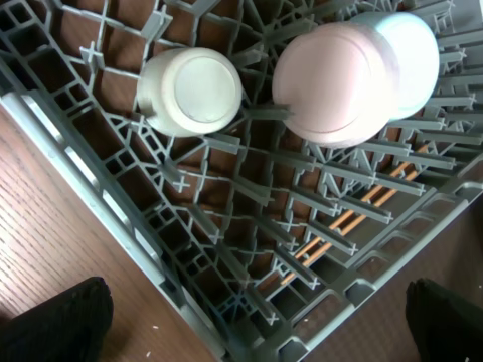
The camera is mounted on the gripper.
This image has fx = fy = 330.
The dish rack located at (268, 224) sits 268 mm from the gripper's fingertips.
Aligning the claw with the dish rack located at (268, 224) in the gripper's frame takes 14 mm right and 130 mm down.
